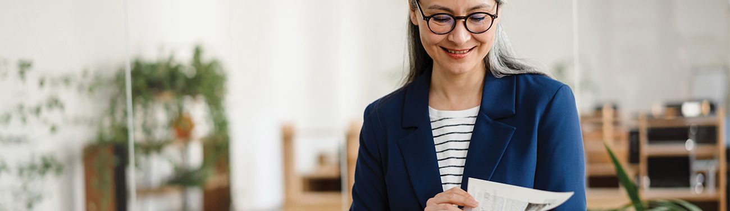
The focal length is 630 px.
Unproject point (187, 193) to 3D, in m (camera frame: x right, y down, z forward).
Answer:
(-1.29, 0.64, 4.57)

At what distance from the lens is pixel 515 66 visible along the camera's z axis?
3.70ft

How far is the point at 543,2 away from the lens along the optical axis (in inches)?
123

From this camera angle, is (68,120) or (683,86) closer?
(68,120)

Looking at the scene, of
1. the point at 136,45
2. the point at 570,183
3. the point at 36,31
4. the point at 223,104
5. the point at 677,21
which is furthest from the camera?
the point at 223,104

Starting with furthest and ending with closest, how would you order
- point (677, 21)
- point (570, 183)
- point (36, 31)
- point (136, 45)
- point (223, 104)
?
point (223, 104)
point (136, 45)
point (677, 21)
point (36, 31)
point (570, 183)

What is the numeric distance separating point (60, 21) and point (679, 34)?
117 inches

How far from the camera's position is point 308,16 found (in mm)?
4832

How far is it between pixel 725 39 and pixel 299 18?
295 centimetres

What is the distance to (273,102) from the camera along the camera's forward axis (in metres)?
5.20

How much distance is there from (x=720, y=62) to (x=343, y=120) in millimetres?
2489

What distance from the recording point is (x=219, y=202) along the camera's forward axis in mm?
4902

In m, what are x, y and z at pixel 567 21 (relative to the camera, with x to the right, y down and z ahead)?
(1.06, -0.44, 3.31)

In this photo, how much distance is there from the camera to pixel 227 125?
464 cm

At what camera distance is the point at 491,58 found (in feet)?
3.63

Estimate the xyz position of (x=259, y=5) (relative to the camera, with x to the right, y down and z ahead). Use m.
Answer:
(-0.88, -0.83, 5.26)

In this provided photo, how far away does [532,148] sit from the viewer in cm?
102

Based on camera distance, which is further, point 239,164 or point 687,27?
point 239,164

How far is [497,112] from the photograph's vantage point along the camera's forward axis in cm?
105

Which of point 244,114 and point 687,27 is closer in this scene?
point 687,27

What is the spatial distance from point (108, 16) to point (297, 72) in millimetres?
2127

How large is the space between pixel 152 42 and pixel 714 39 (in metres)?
3.25

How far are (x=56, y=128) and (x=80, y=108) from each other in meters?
0.18
